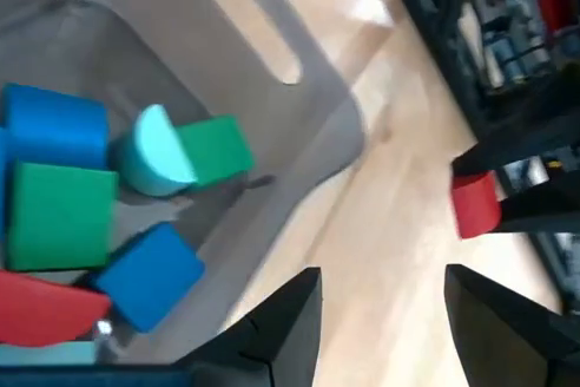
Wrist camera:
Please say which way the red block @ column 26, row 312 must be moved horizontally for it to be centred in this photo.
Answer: right
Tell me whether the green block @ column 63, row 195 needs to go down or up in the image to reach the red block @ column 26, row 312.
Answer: down
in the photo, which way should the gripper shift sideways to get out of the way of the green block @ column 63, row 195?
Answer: right
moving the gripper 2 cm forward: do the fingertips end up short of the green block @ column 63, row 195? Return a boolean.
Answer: True
